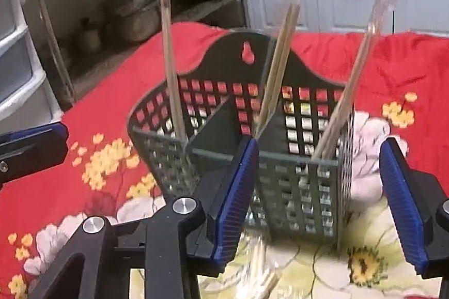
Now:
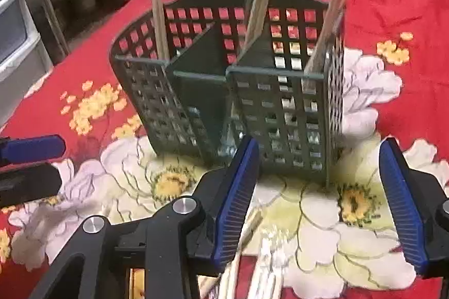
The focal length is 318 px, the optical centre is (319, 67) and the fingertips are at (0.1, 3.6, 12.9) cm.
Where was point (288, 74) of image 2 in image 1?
[304, 161]
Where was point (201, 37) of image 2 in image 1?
[216, 113]
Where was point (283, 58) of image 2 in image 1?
[296, 131]
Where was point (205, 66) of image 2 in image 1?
[222, 143]
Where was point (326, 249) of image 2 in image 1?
out of view
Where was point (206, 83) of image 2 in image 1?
[225, 162]
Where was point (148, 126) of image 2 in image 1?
[164, 190]
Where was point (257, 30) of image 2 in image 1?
[271, 108]
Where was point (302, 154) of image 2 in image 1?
[315, 222]
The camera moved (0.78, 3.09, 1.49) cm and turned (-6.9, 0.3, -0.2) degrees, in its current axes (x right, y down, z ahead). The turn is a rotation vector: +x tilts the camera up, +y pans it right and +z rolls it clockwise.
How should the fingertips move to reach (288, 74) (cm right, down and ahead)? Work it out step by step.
In image 1: (304, 161)
Lens distortion: small
Corrected for the turn = (304, 161) rotated by (6.9, -0.3, 0.2) degrees = (303, 121)
Disparity in y = 121 − 74 = 47 px
Pixels from centre = 121 − 67 = 54 px
Depth = (focal length × move down − pixels from centre × move ahead) ÷ disparity = (318 × 3.09 − 54 × 1.49) ÷ 47 = (982.62 − 80.46) ÷ 47 = 902.16 ÷ 47 = 19.2 cm
Right of the camera = (x − centre x) × depth ÷ focal length = (288 − 319) × 19.2 ÷ 318 = -1.9 cm
Down from the camera = (y − centre y) × depth ÷ focal length = (74 − 67) × 19.2 ÷ 318 = 0.4 cm
From the fingertips = (right, down, depth) − fingertips = (-1.9, 0.4, 19.2) − (0.1, 3.6, 12.9) = (-2.0, -3.2, 6.3) cm
Is that point where the fingertips would close? no
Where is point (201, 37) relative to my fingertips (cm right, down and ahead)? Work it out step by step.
In image 1: (216, 113)
Lens distortion: too large to triangulate
Estimated depth ≈ 24.0 cm
Right of the camera ≈ -9.4 cm
Down from the camera ≈ -2.3 cm
From the fingertips = (right, down, depth) − fingertips = (-9.4, -2.3, 24.0) − (0.1, 3.6, 12.9) = (-9.5, -5.9, 11.1) cm
Is that point where the fingertips would close? no
